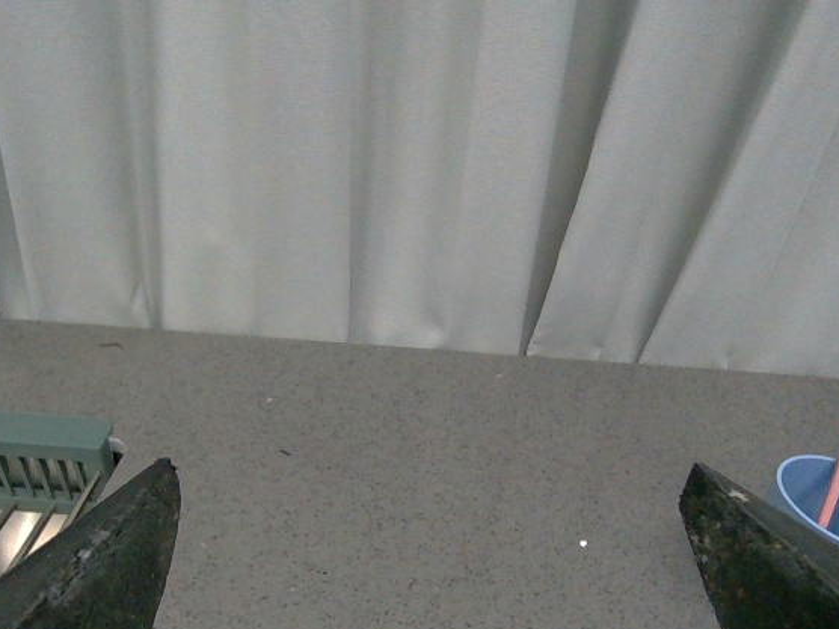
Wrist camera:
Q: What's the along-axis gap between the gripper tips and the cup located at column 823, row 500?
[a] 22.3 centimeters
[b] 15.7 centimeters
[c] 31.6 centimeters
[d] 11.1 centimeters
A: [a] 22.3 centimeters
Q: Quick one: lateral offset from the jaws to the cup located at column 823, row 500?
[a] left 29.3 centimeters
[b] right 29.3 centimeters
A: [b] right 29.3 centimeters
